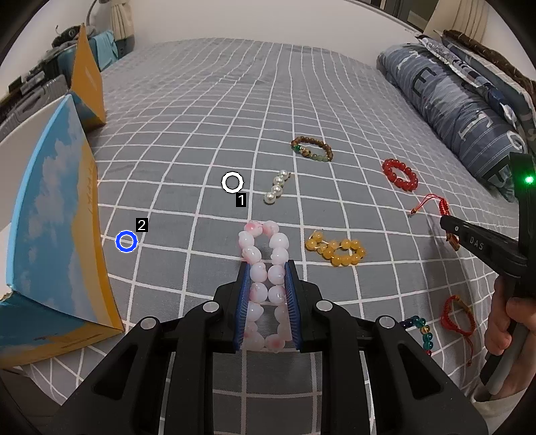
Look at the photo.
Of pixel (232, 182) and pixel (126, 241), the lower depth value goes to pixel (126, 241).
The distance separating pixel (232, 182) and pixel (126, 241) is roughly 12.7 centimetres.
